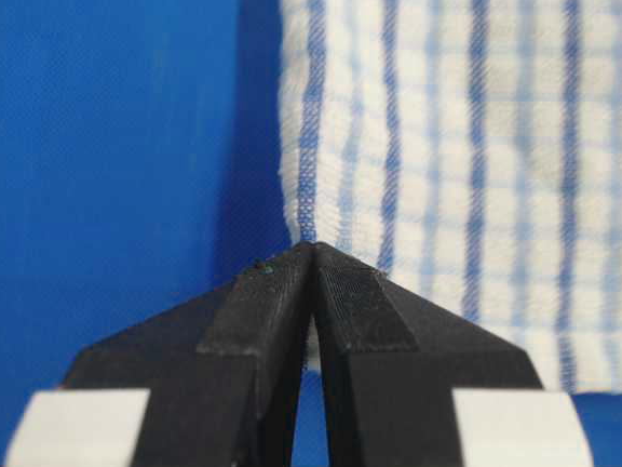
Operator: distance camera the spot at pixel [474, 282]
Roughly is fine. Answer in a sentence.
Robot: The z-distance from the camera to the spot at pixel [474, 282] is 20 cm.
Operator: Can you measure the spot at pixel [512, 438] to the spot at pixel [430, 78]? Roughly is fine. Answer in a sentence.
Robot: The real-world distance between the spot at pixel [512, 438] and the spot at pixel [430, 78] is approximately 15 cm.
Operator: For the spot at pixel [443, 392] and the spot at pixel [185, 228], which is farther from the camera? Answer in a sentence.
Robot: Comparing the spot at pixel [185, 228] and the spot at pixel [443, 392], the more distant object is the spot at pixel [185, 228].
